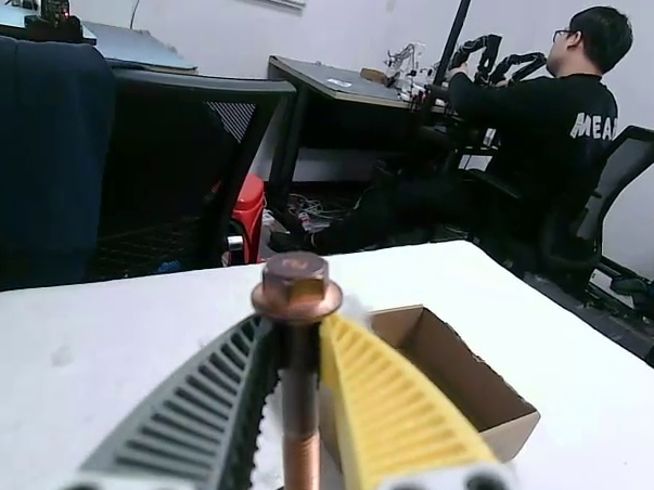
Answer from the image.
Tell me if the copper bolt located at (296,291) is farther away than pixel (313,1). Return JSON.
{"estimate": false}
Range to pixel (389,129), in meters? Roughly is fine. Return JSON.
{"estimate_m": 2.18}
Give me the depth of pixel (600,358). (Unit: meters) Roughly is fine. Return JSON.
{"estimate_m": 0.55}
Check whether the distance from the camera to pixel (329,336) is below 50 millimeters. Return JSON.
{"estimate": false}
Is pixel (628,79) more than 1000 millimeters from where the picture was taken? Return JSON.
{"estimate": true}
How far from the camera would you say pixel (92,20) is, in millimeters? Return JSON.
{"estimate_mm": 1526}
